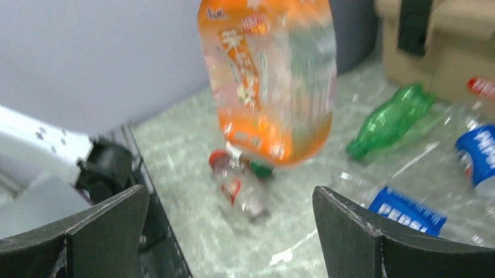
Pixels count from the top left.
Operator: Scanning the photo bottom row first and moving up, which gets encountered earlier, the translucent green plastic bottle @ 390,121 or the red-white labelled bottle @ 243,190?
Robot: the red-white labelled bottle
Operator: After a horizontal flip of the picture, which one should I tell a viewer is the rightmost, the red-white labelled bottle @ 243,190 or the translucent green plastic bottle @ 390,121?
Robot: the red-white labelled bottle
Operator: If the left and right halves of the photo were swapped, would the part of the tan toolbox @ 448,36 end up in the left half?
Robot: yes
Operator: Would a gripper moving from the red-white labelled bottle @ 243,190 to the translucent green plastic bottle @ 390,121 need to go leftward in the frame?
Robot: no
